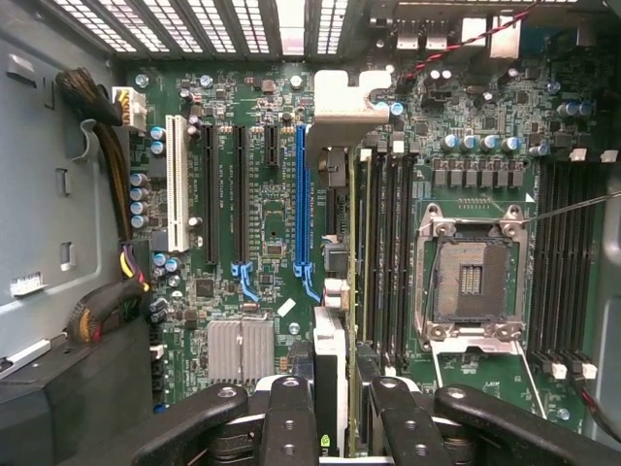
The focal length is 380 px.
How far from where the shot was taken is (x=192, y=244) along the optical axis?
257 mm

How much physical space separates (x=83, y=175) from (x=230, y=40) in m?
0.113

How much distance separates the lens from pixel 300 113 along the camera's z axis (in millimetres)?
251

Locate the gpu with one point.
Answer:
(337, 291)

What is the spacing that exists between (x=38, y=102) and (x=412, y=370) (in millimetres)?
269

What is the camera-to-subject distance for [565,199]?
0.843ft

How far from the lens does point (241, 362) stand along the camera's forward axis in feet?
0.851

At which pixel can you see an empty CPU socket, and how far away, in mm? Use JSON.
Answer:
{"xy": [473, 282], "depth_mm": 261}

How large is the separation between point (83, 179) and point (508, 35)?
257mm

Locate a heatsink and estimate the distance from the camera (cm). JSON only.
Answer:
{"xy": [243, 349], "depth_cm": 25.9}

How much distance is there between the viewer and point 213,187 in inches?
9.85

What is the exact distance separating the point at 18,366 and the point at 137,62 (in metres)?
0.189

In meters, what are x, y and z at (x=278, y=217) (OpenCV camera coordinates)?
(-0.020, -0.013, 0.257)

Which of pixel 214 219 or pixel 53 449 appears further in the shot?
pixel 214 219

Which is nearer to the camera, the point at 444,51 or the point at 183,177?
the point at 444,51

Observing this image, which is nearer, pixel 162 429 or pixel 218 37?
pixel 162 429

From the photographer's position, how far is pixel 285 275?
10.25 inches

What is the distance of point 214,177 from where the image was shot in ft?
0.819

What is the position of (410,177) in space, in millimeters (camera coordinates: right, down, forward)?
(67, -40, 251)

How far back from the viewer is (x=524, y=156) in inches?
10.05
